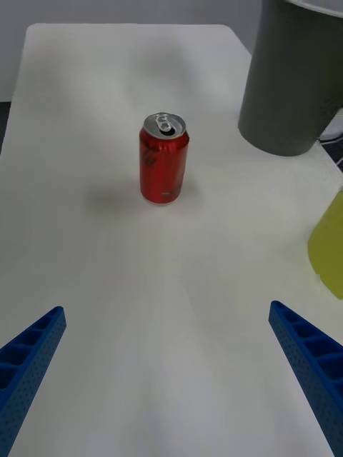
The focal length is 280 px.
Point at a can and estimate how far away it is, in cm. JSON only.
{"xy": [163, 145], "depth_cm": 34.5}
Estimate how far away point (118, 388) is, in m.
0.290
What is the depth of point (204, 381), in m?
0.303
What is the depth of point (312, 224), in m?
0.447
